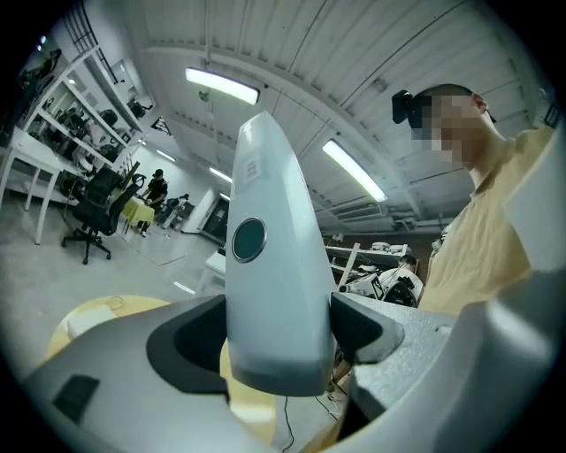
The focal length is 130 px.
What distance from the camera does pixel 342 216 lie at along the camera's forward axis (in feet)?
10.365

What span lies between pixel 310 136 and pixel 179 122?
319.3 cm

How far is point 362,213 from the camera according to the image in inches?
103.63

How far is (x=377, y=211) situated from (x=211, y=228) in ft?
15.418

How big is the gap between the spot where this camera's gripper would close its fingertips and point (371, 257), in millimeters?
2660

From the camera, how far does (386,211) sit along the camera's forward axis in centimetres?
216.6

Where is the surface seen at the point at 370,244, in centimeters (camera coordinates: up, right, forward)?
(-39.0, 198.1, 267.8)

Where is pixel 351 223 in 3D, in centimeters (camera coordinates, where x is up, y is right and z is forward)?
(9.6, 168.2, 306.2)

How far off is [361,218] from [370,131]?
179.8 centimetres

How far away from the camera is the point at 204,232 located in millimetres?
4181

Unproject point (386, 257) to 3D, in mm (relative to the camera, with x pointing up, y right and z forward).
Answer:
(-499, 1682, 1837)

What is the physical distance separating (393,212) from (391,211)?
0.171ft

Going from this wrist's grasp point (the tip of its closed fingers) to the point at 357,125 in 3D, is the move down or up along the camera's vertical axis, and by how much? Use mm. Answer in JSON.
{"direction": "up", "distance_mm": 1303}

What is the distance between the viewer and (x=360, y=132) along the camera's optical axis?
1.279m

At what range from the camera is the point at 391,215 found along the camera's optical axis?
2144 mm

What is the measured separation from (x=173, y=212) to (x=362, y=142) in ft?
18.132

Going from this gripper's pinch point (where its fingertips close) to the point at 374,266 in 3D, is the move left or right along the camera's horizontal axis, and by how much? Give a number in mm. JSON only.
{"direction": "right", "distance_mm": 1587}

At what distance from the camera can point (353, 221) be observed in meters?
2.961

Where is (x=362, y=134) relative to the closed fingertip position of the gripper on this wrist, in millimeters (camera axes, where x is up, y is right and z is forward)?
(1187, 954, 1177)

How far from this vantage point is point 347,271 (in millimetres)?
2293

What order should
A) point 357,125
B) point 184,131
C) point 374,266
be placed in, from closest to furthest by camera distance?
1. point 357,125
2. point 374,266
3. point 184,131

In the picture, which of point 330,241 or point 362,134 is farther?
point 330,241

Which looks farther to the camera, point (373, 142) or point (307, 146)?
point (307, 146)

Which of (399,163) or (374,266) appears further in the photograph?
(374,266)

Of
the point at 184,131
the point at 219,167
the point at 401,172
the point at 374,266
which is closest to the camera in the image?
the point at 401,172

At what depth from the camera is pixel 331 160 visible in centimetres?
211.4

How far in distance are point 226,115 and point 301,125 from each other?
1.481 meters
